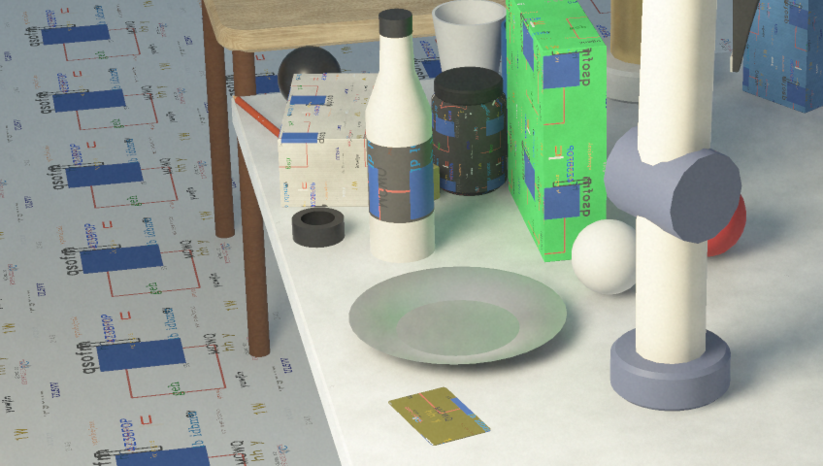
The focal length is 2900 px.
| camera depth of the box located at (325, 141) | 2.7 meters. |
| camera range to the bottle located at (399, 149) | 2.6 meters. |
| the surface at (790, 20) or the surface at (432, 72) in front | The surface at (790, 20). |
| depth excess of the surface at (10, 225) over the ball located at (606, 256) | 1.7 meters. |
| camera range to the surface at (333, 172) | 2.8 meters. |
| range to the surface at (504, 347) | 2.5 meters. |
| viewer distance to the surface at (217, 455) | 3.6 meters. |
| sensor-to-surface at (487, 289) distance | 2.6 meters. |
